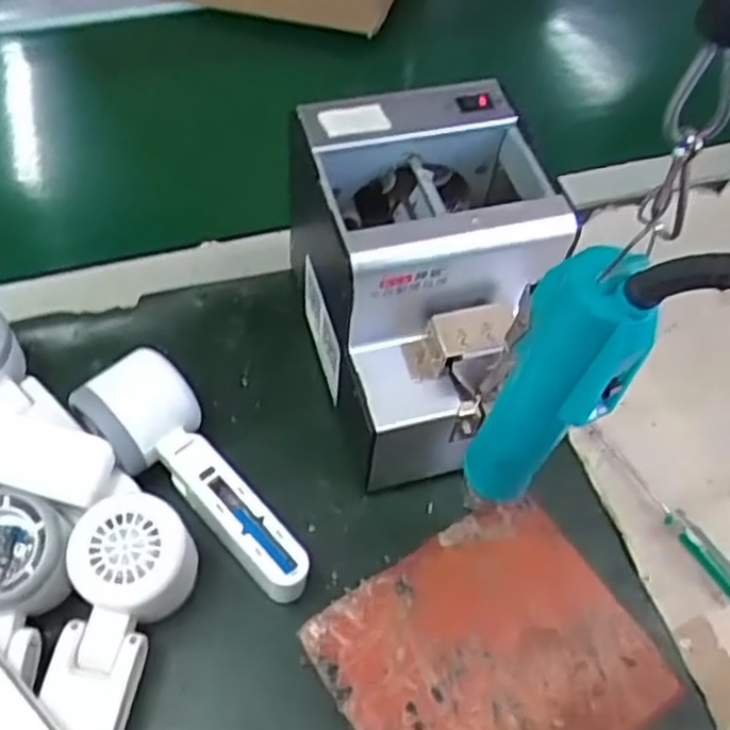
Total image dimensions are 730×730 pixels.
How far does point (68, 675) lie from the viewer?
1.230ft

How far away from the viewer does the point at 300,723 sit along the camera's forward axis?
40.8 cm

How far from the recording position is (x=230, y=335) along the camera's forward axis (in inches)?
20.56

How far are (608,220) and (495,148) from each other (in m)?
0.185

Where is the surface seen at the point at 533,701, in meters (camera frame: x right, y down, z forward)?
(0.080, 0.161, 0.372)

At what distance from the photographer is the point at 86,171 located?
993 mm

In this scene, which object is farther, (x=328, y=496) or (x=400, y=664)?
(x=328, y=496)

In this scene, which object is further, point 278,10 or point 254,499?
point 278,10

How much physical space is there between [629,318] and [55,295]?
39.6cm

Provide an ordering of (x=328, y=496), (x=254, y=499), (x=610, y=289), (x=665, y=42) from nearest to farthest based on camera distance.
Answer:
(x=610, y=289), (x=254, y=499), (x=328, y=496), (x=665, y=42)

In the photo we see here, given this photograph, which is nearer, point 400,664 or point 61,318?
point 400,664

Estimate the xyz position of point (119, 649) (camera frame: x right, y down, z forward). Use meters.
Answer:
(-0.120, 0.139, 0.381)

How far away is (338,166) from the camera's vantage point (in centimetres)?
43.3

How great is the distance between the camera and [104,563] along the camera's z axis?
1.258 ft

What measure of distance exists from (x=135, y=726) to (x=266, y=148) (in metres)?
0.715

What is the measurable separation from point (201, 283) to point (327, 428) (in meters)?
0.143

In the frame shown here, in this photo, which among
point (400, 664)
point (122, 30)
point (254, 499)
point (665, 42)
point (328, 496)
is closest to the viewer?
point (400, 664)

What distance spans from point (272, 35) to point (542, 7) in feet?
1.289

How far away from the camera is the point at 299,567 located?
402mm

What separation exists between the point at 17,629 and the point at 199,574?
92mm

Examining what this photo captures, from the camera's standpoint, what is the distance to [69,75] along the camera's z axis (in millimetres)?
832

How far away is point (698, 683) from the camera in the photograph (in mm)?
424

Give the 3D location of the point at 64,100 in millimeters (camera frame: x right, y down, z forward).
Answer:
(-336, -295, 873)
